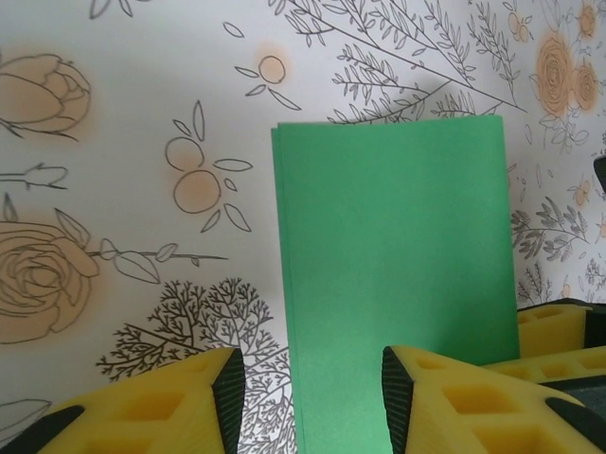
Operator: Does the gap between the lens and the spot at x=518, y=170 exceed 40cm? (Y/N)
Robot: N
Operator: Tell me the depth offset from the spot at x=496, y=392 to the spot at x=334, y=313. Round it. Tell me briefly.
Robot: The gap is 5cm.
Operator: Check if the sheet at x=398, y=237 is closer to camera than the spot at x=177, y=276. (Y/N)
Robot: N
Operator: Which is the far one, the spot at x=21, y=191 or the spot at x=590, y=211? Tell me briefly.
Robot: The spot at x=590, y=211 is the farther one.
